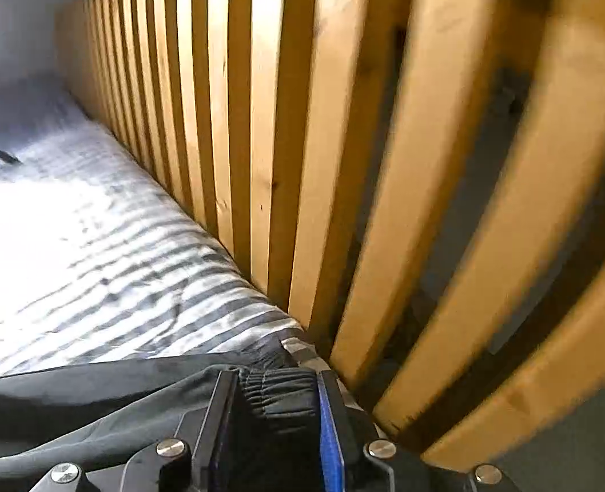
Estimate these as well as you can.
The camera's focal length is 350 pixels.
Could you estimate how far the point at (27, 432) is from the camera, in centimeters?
Estimated at 15.1 cm.

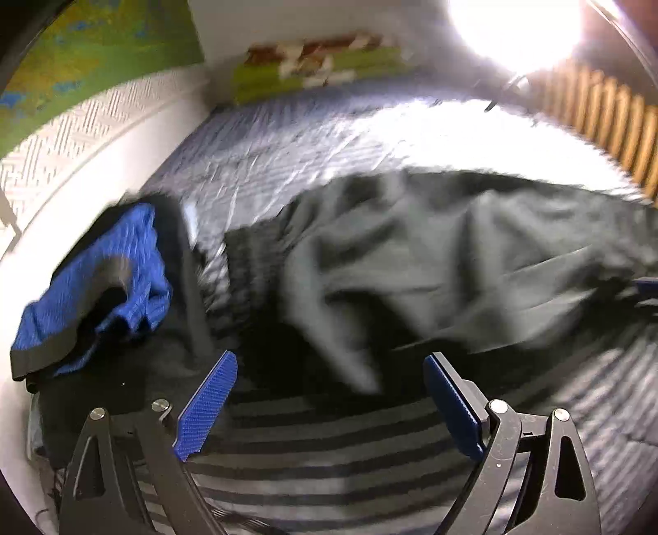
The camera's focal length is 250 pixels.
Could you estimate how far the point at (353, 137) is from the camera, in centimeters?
Estimated at 43.4 cm.

